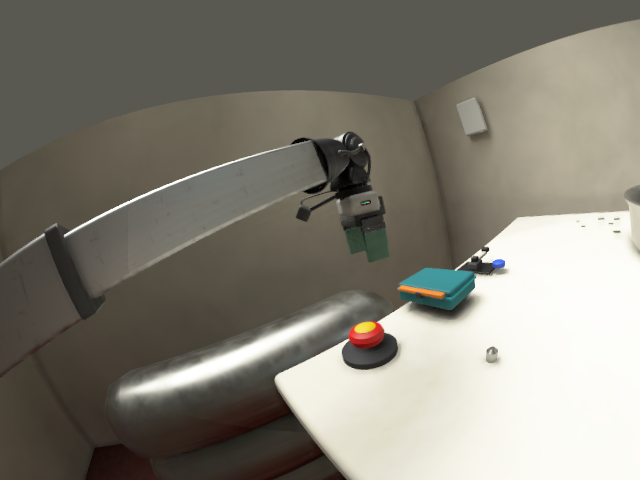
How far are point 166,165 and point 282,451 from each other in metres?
1.315

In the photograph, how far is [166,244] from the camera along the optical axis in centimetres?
20.1

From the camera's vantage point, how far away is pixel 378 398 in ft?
1.097

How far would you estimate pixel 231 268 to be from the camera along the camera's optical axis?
1.226m

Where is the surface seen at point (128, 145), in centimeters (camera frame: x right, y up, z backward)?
(-100.9, 49.8, -94.5)

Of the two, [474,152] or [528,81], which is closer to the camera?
[528,81]

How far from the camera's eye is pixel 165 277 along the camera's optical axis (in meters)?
1.059

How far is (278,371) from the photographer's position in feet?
1.638

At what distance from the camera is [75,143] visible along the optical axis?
2.544 ft

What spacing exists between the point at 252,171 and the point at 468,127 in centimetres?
196.9

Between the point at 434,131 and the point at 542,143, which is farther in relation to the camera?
the point at 434,131

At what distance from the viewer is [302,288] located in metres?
1.417

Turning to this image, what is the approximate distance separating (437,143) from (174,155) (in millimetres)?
2057

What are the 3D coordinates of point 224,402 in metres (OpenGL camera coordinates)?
(-0.212, -0.360, -0.431)

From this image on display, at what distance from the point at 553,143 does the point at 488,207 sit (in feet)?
2.563

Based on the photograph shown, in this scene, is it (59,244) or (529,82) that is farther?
(529,82)

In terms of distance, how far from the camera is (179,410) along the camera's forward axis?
1.258 ft

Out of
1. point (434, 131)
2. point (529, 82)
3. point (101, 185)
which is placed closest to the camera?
point (101, 185)

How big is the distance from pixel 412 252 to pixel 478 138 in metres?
1.101

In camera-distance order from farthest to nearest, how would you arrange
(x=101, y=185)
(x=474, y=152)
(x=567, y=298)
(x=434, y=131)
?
1. (x=434, y=131)
2. (x=474, y=152)
3. (x=101, y=185)
4. (x=567, y=298)

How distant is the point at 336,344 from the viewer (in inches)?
22.47

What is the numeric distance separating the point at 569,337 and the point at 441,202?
2.023 metres

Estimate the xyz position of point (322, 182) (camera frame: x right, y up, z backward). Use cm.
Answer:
(0.4, 8.4, -34.9)
